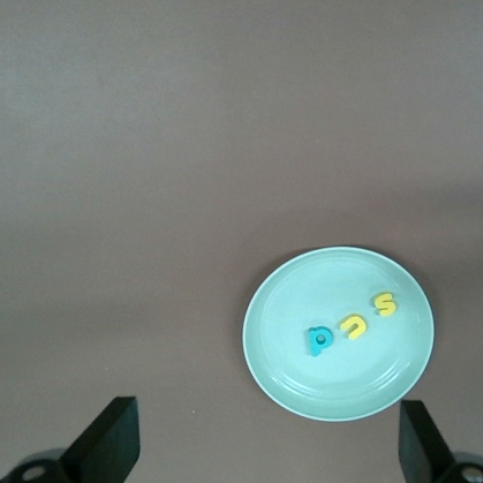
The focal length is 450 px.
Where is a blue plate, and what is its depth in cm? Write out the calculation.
Position in the image: (324, 375)
Edge pixels: (243, 334), (432, 334)
Apparent span = 432 - 243 = 189 px
Real span ≈ 19.7 cm
Distance = focal length · real span / apparent span = 450 · 19.7 / 189 = 46.9 cm
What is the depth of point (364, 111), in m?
0.426
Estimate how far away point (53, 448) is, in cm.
51.9
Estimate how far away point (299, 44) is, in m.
0.409
